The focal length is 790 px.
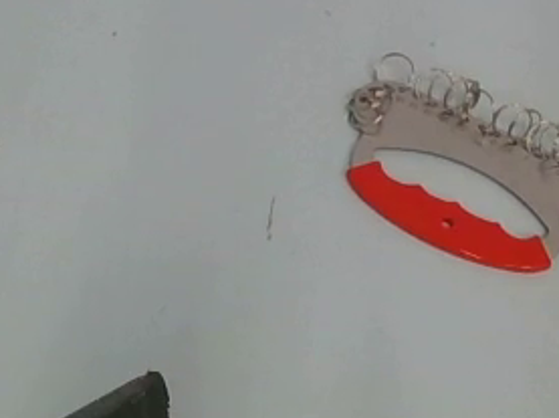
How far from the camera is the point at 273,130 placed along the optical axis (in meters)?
0.44

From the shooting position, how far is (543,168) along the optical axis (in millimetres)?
434

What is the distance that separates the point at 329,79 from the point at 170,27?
9.3cm

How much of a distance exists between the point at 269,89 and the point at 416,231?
0.12 meters

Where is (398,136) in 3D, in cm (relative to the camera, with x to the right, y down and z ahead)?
(6.6, -4.0, 43.8)

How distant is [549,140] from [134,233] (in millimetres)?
236

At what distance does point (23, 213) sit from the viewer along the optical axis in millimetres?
399

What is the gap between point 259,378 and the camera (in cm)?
36.2

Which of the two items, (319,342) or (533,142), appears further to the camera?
(533,142)

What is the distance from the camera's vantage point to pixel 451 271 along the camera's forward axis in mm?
398

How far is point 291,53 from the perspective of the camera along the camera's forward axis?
18.29 inches

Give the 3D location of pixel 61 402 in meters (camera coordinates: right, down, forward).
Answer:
(-0.093, 0.084, 0.351)

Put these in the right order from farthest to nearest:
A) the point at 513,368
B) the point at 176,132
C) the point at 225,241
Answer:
the point at 176,132
the point at 225,241
the point at 513,368

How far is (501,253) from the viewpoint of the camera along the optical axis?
401 mm

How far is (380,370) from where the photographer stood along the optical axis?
0.37m

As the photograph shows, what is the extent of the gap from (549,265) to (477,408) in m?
0.09

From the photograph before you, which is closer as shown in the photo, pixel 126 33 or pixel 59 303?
pixel 59 303
